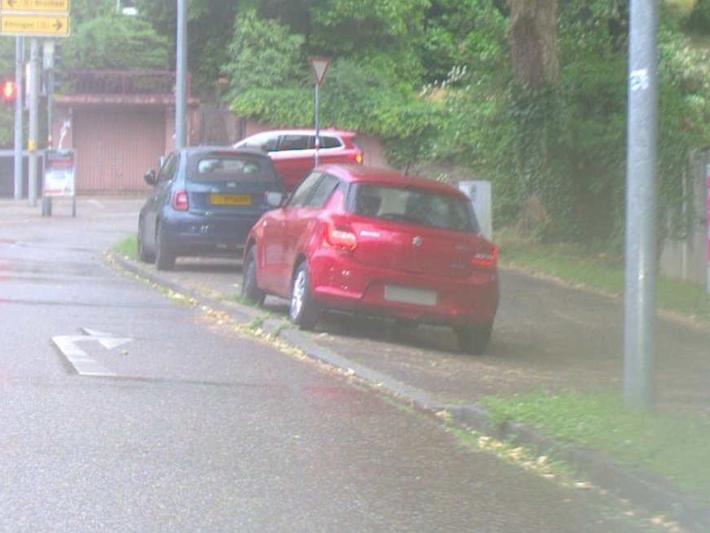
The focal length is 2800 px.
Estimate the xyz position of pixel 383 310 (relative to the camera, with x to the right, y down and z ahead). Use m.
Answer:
(0.24, 0.37, 23.89)

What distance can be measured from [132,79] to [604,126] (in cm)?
3334

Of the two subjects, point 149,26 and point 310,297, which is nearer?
point 310,297

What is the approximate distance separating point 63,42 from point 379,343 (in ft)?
152

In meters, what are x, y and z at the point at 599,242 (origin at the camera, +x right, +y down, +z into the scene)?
(3.45, -0.34, 39.72)

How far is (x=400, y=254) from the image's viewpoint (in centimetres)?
2385

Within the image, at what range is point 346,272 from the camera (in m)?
23.8

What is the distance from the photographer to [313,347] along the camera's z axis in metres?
22.7

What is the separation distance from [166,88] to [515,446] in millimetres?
57591

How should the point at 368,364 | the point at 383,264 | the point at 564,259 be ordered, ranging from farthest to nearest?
the point at 564,259 → the point at 383,264 → the point at 368,364

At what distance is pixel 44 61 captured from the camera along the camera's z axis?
67.7 metres

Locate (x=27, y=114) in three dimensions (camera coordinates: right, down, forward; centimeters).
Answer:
(-823, -381, 7016)

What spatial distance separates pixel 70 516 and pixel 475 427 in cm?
516

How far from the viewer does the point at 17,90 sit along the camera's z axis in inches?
2774

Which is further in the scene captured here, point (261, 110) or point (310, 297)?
point (261, 110)

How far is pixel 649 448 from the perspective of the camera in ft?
45.0

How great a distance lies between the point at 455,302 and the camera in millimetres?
23933

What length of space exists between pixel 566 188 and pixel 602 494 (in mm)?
26779

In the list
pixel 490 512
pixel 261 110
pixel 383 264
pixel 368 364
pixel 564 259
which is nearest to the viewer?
pixel 490 512

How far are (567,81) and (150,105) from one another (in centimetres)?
3096

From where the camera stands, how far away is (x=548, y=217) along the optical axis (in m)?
40.0

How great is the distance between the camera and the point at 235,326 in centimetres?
2478

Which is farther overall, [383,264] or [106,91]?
[106,91]
